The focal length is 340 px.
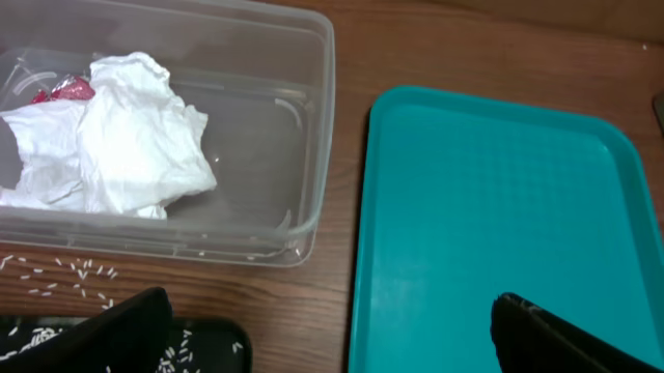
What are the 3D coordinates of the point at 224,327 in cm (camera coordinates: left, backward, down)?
(8.8, -27.0, 11.4)

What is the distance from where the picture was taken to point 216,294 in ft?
0.922

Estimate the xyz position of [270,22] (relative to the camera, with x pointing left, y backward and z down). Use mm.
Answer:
(52, -277, -136)

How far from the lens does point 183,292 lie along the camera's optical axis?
0.278 metres

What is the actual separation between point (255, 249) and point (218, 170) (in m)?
0.085

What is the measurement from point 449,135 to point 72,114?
0.363m

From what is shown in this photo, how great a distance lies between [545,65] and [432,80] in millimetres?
162

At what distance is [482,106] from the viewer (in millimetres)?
375

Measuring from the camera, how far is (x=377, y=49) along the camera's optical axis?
40.3 centimetres

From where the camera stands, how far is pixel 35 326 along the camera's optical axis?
0.834 ft

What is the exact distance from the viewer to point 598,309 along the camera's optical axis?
31.7 centimetres

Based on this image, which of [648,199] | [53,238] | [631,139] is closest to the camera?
[53,238]

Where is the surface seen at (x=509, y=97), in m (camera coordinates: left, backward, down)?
(-0.211, -0.401, -0.107)

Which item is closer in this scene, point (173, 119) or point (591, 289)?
point (173, 119)

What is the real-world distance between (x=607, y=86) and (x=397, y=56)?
0.278 meters

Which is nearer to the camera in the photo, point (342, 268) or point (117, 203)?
point (117, 203)

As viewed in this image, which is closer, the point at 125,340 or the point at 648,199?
the point at 125,340

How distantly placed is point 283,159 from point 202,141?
0.263 feet

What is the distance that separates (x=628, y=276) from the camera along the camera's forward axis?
33.3cm

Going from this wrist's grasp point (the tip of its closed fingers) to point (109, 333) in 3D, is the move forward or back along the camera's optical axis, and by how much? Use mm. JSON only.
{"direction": "back", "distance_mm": 26}

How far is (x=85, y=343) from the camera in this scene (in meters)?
0.063

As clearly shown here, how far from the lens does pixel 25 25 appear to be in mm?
302

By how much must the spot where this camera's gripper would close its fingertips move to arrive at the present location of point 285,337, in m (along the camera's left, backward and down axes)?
(0.038, -0.180, 0.090)

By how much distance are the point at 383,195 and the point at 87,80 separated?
30.7 centimetres

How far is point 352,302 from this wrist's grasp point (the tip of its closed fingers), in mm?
209

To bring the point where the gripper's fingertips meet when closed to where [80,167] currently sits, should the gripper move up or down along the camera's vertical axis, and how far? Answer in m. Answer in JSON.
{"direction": "up", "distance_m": 0.048}

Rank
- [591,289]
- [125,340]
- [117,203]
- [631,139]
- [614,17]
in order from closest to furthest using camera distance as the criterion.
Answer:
[125,340]
[117,203]
[591,289]
[631,139]
[614,17]
